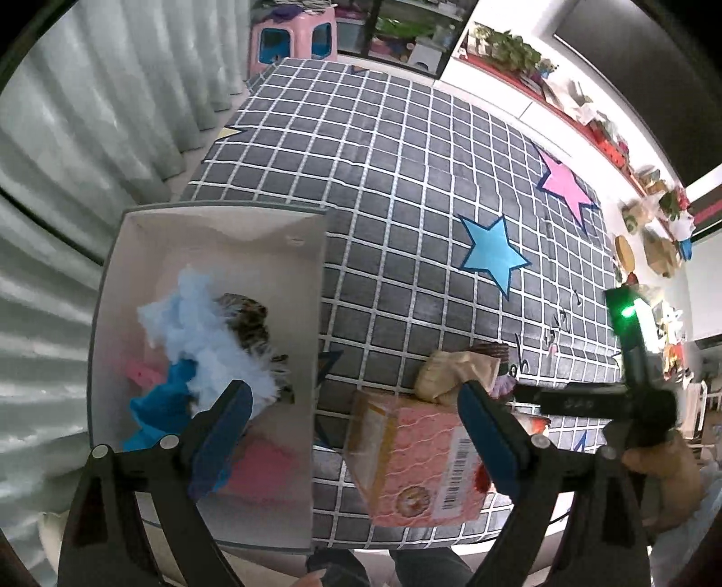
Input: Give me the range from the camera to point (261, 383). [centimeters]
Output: Somewhere near 18.7 cm.
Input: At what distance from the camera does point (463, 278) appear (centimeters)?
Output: Point (463, 278) sits about 33.3 cm away.
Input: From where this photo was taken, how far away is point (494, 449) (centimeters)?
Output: Around 7.5 cm.
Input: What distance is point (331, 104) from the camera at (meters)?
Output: Around 0.360 m.
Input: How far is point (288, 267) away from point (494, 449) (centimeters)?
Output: 26.4 cm
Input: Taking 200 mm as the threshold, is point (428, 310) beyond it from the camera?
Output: Yes
